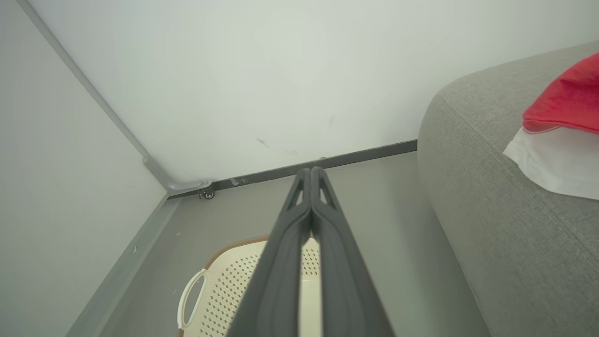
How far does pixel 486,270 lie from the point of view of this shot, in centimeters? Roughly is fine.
32

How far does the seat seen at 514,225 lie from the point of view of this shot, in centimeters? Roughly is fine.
26

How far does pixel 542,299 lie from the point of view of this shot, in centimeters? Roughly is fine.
22

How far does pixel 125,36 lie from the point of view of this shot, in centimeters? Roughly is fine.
71

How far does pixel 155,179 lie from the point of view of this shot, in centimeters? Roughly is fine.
104

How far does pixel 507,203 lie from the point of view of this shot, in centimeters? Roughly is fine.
28

